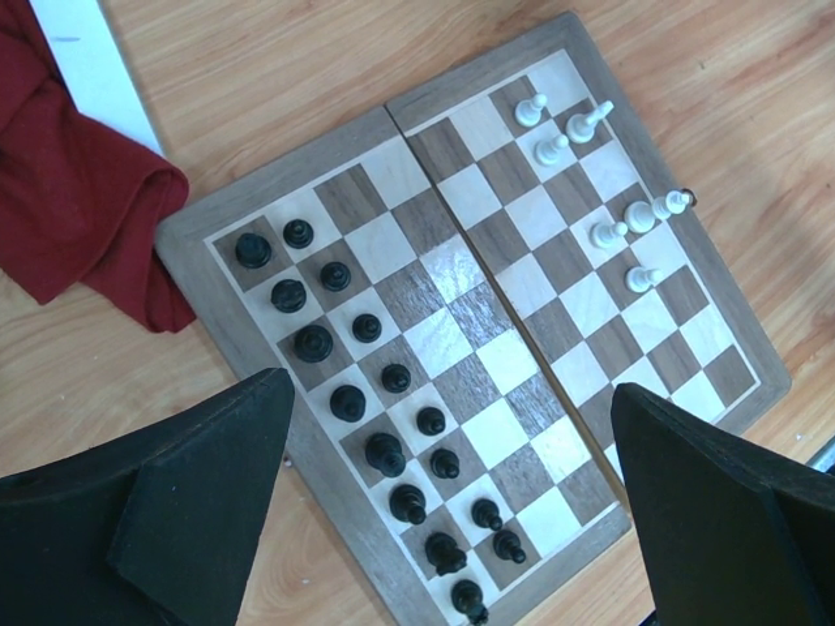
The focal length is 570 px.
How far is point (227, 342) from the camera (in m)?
0.29
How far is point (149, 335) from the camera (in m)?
0.30
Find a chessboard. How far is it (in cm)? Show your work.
Location: (390, 268)
Edge pixels: (358, 118), (611, 543)
Apparent size = sqrt((611 - 358)^2 + (543 - 118)^2) = 495 px
True size ≈ 28.6 cm
Depth = focal length * true size / apparent size = 570 * 28.6 / 495 = 32.9 cm
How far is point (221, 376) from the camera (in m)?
0.31
